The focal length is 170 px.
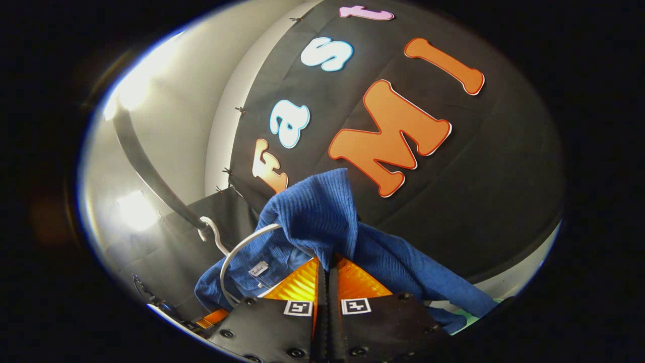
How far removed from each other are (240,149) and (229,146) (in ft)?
0.627

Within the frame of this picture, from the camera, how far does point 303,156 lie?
706mm

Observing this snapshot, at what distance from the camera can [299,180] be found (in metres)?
0.764

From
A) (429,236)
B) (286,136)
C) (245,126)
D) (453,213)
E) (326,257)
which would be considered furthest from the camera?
(245,126)

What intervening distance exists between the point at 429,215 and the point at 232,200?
1.190 metres

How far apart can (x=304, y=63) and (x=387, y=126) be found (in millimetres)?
517

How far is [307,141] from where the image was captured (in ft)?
2.201

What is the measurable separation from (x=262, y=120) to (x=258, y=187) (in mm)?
446

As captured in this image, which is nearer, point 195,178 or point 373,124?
point 373,124

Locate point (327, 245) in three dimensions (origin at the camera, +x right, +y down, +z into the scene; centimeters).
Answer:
(0.3, 6.0, 13.3)

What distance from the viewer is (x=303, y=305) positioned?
0.198 feet

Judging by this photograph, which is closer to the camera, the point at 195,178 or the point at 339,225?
the point at 339,225

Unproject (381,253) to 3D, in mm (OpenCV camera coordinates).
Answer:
(58, 78, 141)

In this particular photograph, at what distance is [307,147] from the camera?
0.680 metres

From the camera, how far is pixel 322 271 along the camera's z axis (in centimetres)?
10.7

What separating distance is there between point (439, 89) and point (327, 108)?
43.2 centimetres

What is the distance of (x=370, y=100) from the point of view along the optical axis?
469 mm

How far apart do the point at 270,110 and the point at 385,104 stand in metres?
0.579

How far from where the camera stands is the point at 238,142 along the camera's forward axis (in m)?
0.925

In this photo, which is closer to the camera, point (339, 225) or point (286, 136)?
point (339, 225)

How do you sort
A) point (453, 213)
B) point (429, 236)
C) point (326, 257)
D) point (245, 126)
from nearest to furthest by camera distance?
1. point (326, 257)
2. point (453, 213)
3. point (429, 236)
4. point (245, 126)

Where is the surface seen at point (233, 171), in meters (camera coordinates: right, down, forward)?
(-0.608, -0.108, 0.963)

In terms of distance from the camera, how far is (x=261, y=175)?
2.906 feet
